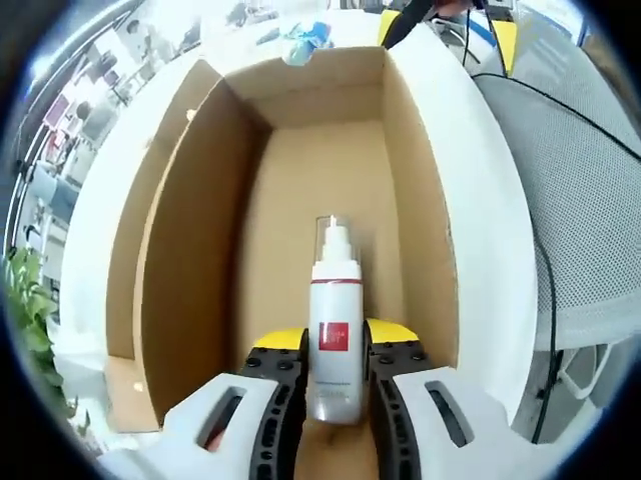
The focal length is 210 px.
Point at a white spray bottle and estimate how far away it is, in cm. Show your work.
Pixel: (335, 319)
Endpoints: (308, 320), (363, 320)
Apparent size = 363 − 308 = 55 px
Physical size ≈ 2.8 cm
Distance = focal length × physical size / apparent size = 210 × 2.8 / 55 = 10.7 cm
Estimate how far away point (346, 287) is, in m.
0.110
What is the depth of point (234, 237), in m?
0.182
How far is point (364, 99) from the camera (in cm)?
17.6
